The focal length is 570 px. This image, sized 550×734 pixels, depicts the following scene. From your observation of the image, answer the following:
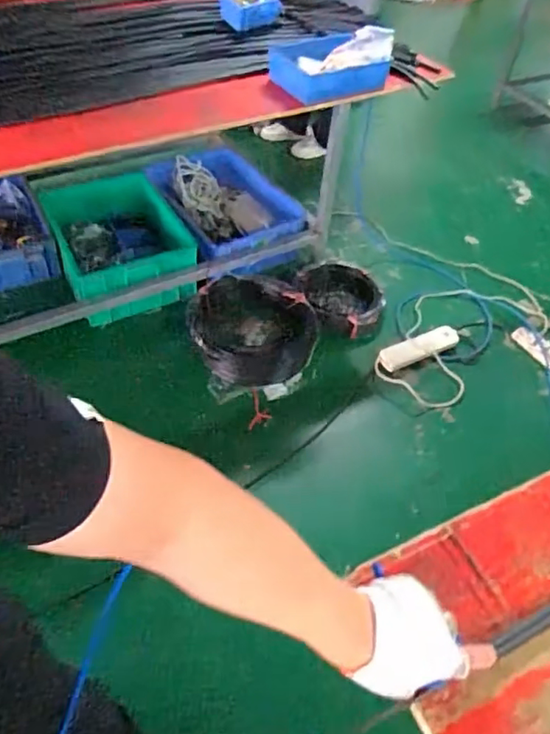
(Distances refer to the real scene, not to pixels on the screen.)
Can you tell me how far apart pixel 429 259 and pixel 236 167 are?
84.5 cm

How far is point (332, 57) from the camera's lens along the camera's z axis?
1.459m

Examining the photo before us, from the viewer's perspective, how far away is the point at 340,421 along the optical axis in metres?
1.724

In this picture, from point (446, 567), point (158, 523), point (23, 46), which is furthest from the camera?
point (23, 46)

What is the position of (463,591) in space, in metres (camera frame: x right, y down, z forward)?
(0.213, 0.253, 0.677)

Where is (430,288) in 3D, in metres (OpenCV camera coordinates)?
(0.569, -0.291, 2.113)

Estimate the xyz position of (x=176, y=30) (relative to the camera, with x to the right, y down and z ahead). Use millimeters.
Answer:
(-301, -1028, 1677)

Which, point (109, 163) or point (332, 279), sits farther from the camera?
point (109, 163)

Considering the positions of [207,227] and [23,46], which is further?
[207,227]

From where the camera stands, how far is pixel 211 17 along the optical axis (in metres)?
1.681

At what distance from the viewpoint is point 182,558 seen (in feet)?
1.389

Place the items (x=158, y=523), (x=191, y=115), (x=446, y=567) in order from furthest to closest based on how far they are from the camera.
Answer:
1. (x=191, y=115)
2. (x=446, y=567)
3. (x=158, y=523)

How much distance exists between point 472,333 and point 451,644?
156.4 cm

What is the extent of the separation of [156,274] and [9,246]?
1.689 feet

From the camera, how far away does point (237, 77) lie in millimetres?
1512

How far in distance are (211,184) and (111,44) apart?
70.2 centimetres

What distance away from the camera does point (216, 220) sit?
2.221m

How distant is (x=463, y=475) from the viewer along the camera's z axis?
1.609m

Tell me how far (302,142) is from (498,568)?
2475 millimetres

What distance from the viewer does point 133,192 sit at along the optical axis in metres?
2.192

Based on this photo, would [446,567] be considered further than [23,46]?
No

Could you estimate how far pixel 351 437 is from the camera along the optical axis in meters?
1.700

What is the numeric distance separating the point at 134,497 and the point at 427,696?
0.410 m
